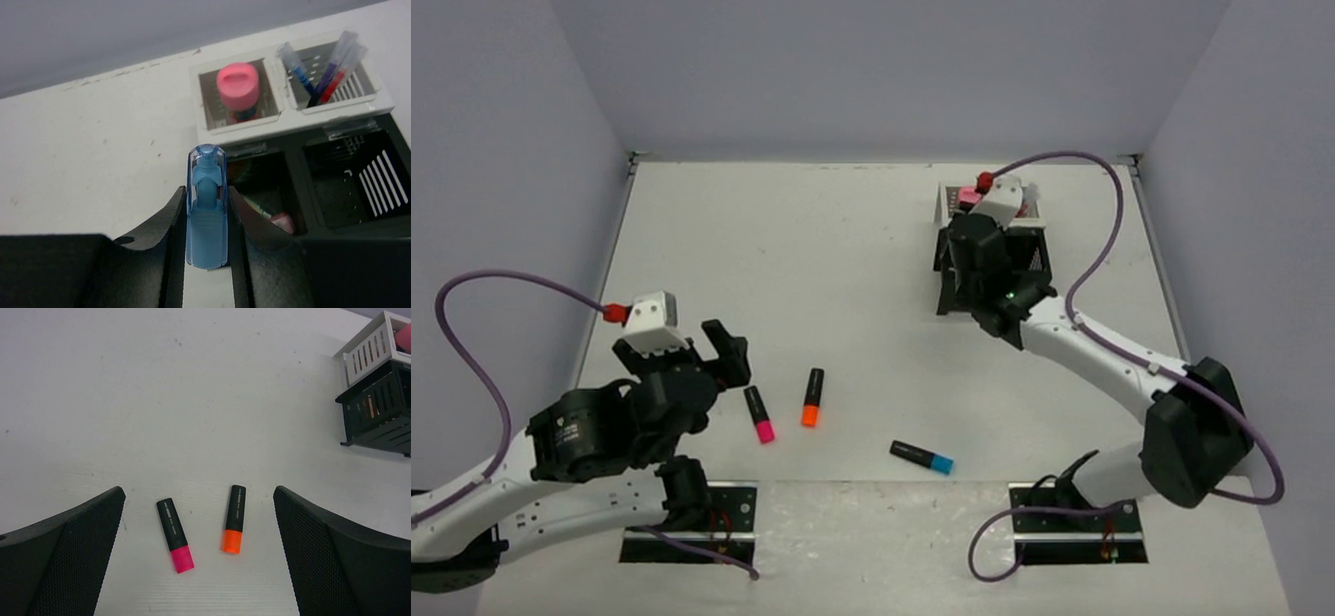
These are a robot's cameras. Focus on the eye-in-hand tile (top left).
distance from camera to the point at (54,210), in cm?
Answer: Roughly 40.3cm from the viewpoint.
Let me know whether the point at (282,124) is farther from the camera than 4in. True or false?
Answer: true
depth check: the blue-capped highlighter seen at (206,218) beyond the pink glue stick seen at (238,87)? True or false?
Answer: false
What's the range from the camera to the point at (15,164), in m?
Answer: Roughly 0.457m from the viewpoint.
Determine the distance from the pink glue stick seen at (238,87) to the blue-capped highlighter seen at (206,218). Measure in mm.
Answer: Looks like 155mm.
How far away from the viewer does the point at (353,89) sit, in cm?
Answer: About 26.3cm from the camera.
